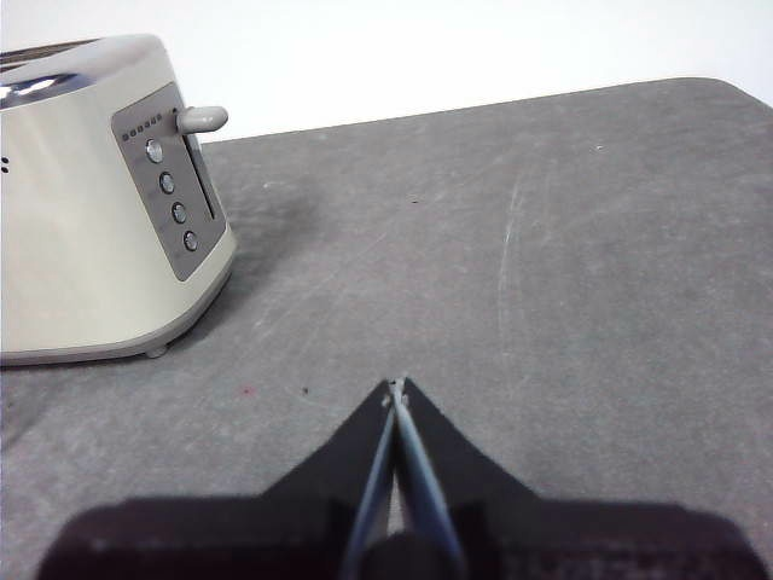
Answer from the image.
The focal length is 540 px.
Q1. Please tell me the depth of the grey lever at pixel (202, 119) as seen from the camera. Tell me briefly.
A1. 14 inches, roughly.

Q2. teleop check: sideways distance from claw to the grey lever at pixel (202, 119)? Tell me briefly.
A2. About 5 inches left, I think.

Q3. What is the up/down distance the TCP must travel in the tool frame to align with the grey lever at pixel (202, 119)? Tell me briefly.
A3. It's 2 inches up.

